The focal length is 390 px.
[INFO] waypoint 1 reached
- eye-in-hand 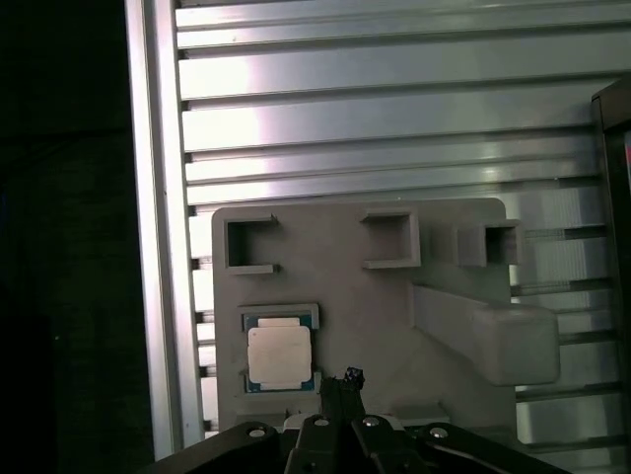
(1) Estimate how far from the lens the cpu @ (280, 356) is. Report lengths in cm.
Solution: About 26.8 cm
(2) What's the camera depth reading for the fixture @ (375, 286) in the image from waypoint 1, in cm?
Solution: About 28.6 cm
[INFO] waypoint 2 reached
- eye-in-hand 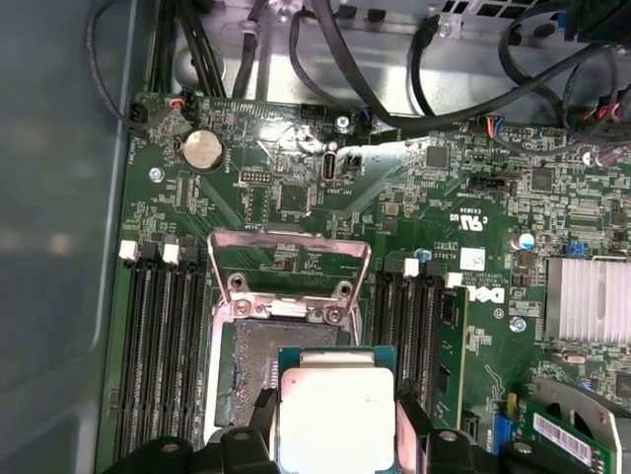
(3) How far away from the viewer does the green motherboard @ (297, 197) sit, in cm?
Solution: About 20.6 cm
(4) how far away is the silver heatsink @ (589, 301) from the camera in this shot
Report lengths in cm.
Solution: About 19.8 cm
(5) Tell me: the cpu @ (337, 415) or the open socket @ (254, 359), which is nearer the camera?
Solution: The cpu
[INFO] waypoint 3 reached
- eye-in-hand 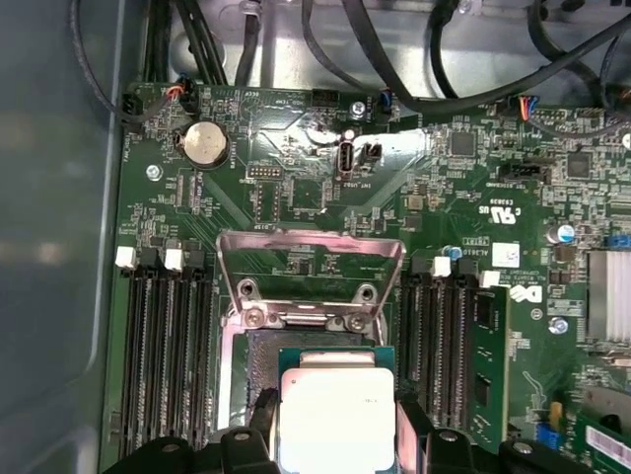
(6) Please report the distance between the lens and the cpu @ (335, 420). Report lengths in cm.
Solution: About 14.5 cm
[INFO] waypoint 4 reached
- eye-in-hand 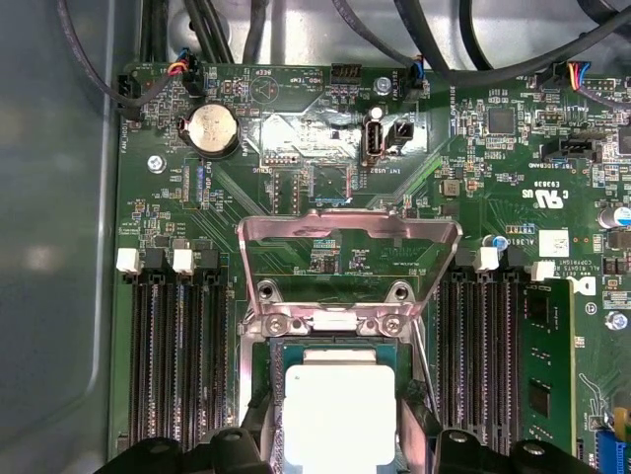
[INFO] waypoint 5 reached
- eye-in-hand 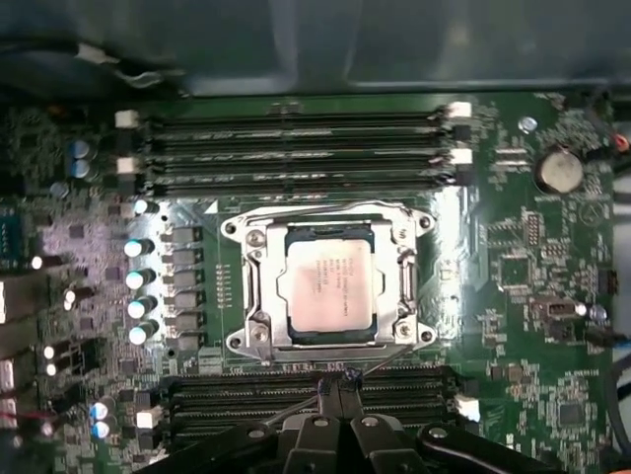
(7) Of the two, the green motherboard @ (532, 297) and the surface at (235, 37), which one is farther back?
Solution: The green motherboard @ (532, 297)
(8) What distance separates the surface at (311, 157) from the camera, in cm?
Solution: About 18.8 cm
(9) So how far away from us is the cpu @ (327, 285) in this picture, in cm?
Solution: About 18.5 cm
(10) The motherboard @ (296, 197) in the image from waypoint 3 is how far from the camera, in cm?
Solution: About 18.6 cm
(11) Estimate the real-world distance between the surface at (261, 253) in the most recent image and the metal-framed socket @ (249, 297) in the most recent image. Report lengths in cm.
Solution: About 2.3 cm
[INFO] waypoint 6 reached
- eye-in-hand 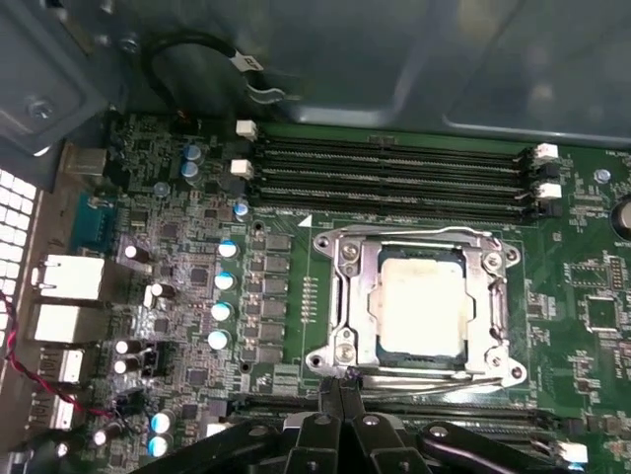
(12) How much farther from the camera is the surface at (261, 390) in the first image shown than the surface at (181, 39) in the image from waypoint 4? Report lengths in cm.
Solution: 8.8 cm
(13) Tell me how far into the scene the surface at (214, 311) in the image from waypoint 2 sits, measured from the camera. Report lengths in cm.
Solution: About 19.5 cm
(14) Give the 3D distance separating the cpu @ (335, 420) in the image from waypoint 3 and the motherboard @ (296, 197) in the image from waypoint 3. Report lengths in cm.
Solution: About 9.8 cm
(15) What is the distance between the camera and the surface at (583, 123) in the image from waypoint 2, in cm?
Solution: About 20.8 cm
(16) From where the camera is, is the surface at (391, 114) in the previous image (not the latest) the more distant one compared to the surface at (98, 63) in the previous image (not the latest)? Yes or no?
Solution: Yes
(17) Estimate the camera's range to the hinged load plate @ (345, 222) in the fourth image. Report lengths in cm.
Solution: About 16.4 cm
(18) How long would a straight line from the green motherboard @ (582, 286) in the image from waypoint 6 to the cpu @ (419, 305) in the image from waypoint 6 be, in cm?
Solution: About 8.7 cm
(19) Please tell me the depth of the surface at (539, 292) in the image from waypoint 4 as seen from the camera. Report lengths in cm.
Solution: About 14.8 cm
